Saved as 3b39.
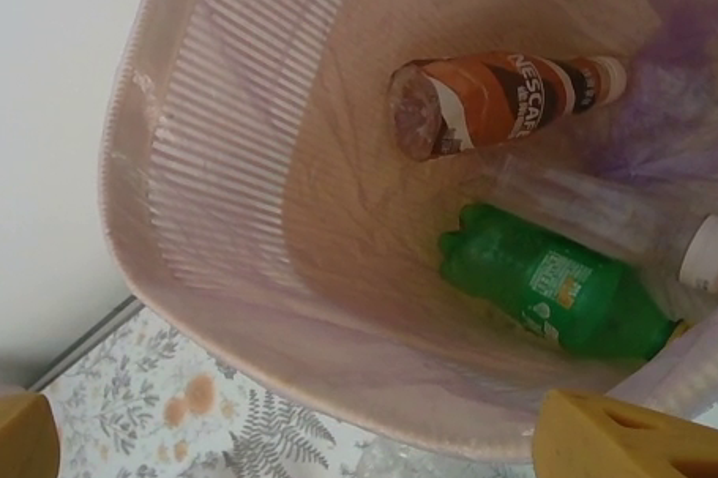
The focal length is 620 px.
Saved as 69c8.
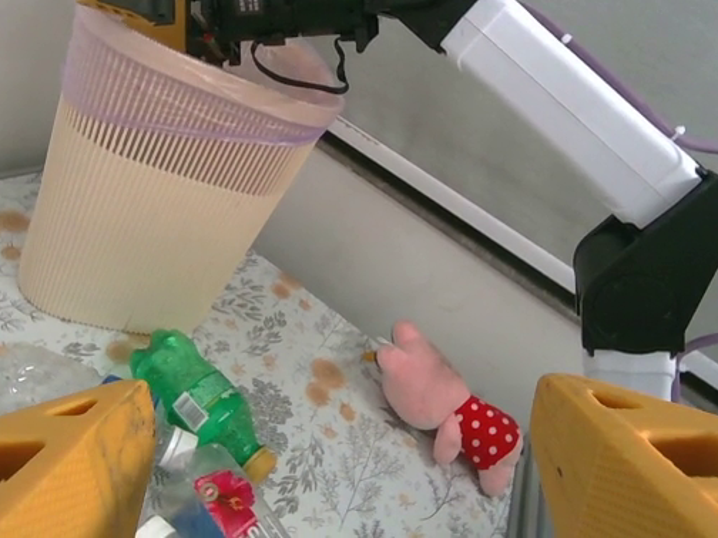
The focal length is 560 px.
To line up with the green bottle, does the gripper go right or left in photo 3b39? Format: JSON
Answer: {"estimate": "right"}
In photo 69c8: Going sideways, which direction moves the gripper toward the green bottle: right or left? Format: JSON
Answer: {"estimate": "left"}
